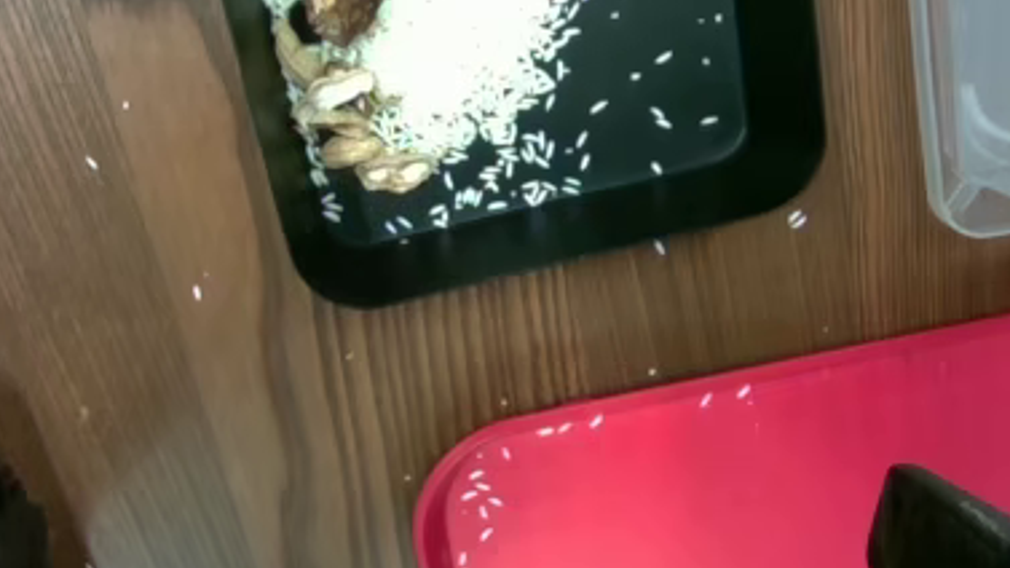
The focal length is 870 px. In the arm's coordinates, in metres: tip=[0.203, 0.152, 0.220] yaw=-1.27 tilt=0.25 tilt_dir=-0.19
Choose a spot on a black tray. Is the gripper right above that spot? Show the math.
Black tray: pixel (738, 79)
Where the gripper would land: (380, 148)
Offset right in the image ≈ 0.138 m
Offset up in the image ≈ 0.024 m
Image right, in the arm's axes = (cos(yaw), sin(yaw)) = (cos(-1.27), sin(-1.27)) = (0.296, -0.955)
Image up, in the arm's axes = (-sin(yaw), cos(yaw)) = (0.955, 0.296)
Move = offset right * image right + offset up * image up = 0.138 * (0.296, -0.955) + 0.024 * (0.955, 0.296) = (0.064, -0.125) m
Target = tip + move = (0.203, 0.152) + (0.064, -0.125) = (0.267, 0.027) m
Distance to move = sqrt(0.064^2 + (-0.125)^2) = 0.140 m
Lined up (within 0.02 m)? 0.140 >= 0.02, so no
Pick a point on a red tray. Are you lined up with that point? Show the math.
Red tray: pixel (644, 523)
Where the gripper would land: (380, 148)
Offset right in the image ≈ 0.113 m
Offset up in the image ≈ -0.169 m
Image right, in the arm's axes = (cos(yaw), sin(yaw)) = (cos(-1.27), sin(-1.27)) = (0.296, -0.955)
Image up, in the arm's axes = (-sin(yaw), cos(yaw)) = (0.955, 0.296)
Move = offset right * image right + offset up * image up = 0.113 * (0.296, -0.955) + (-0.169) * (0.955, 0.296) = (-0.128, -0.158) m
Target = tip + move = (0.203, 0.152) + (-0.128, -0.158) = (0.075, -0.006) m
Distance to move = sqrt((-0.128)^2 + (-0.158)^2) = 0.203 m
Lined up (within 0.02 m)? 0.203 >= 0.02, so no
